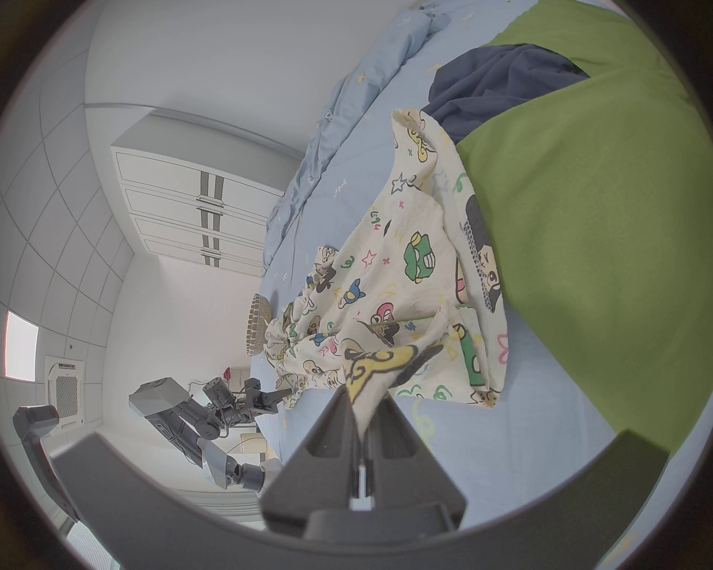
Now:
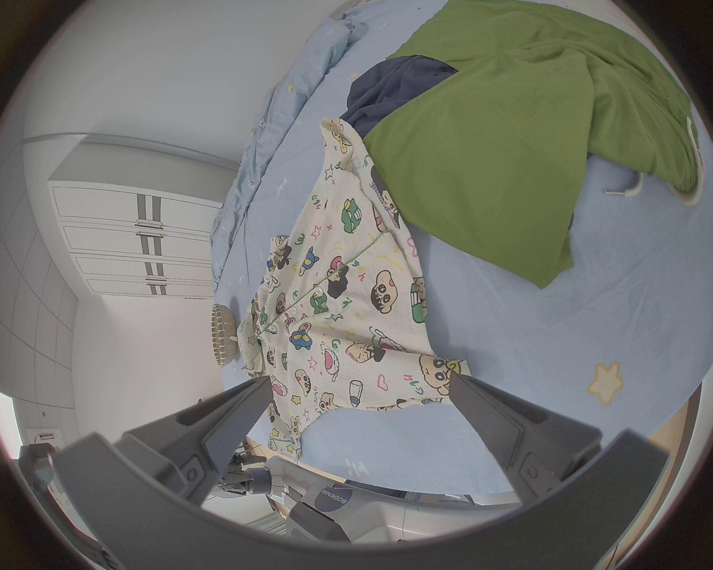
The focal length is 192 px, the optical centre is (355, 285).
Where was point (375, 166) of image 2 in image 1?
[476, 196]
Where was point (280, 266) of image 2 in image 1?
[319, 289]
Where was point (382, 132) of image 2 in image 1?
[491, 140]
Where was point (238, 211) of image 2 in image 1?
[294, 205]
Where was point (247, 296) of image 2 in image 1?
[286, 296]
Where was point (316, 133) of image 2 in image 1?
[386, 129]
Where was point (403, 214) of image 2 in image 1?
[506, 294]
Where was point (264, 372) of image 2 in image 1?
[284, 385]
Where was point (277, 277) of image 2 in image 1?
[314, 301]
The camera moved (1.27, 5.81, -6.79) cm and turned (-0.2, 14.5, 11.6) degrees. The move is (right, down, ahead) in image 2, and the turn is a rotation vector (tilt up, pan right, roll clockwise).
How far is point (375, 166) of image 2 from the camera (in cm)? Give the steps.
Same point in image 1: (476, 196)
Lens distortion: too large to triangulate
Depth by eye ≈ 18.1 cm
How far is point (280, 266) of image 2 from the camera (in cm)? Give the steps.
Same point in image 1: (319, 289)
Lens distortion: small
Without the rotation = (319, 289) rotated by (0.2, -14.5, -11.6) degrees = (267, 302)
Parallax in y = 302 - 266 = 36 px
Pixels from centre = 302 - 285 = 17 px
Depth = (focal length · move down - pixels from centre · move ahead) / parallax = (192 · 5.81 - 17 · (-6.79)) / 36 = (1115.52 - (-115.43)) / 36 = 1230.95 / 36 = 34.2 cm
